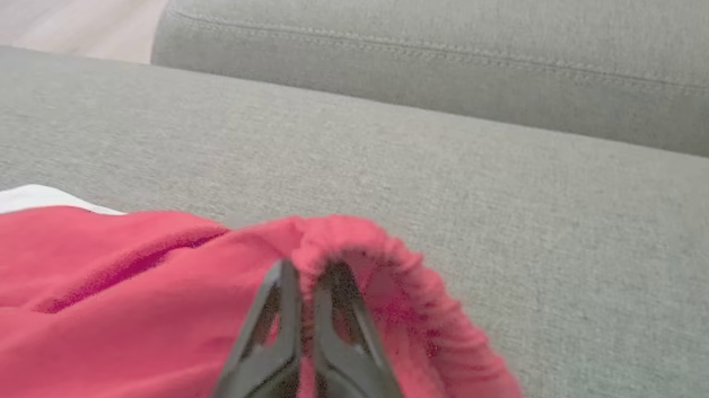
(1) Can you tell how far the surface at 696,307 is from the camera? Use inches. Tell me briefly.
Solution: The depth of the surface at 696,307 is 8.0 inches.
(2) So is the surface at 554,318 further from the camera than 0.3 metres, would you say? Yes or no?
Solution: no
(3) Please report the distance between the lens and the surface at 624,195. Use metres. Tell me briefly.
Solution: The surface at 624,195 sits 0.258 metres from the camera.
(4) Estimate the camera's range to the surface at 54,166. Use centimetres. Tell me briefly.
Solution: The camera sees the surface at 54,166 at a depth of 26.4 centimetres.
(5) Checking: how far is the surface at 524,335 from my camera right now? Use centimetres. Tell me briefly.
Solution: From the lens, the surface at 524,335 is about 19.0 centimetres away.
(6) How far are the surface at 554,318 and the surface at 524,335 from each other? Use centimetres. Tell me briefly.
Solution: The distance separating the surface at 554,318 and the surface at 524,335 is roughly 1.5 centimetres.
